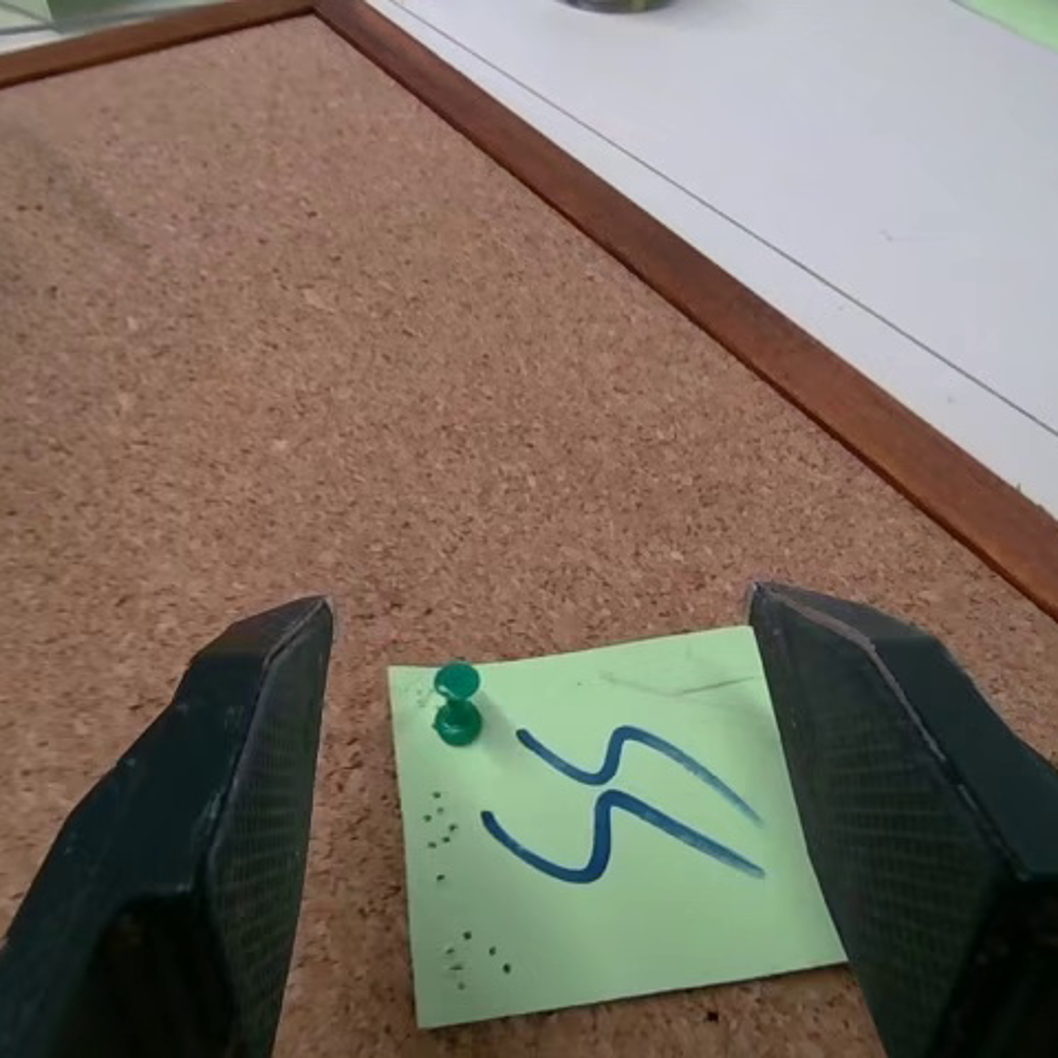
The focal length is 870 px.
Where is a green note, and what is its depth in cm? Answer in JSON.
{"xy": [629, 838], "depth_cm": 12.6}
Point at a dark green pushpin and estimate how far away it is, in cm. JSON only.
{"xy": [457, 704], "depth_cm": 13.5}
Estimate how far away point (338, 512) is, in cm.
16.1
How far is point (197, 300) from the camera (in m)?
0.197
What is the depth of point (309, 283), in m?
0.202
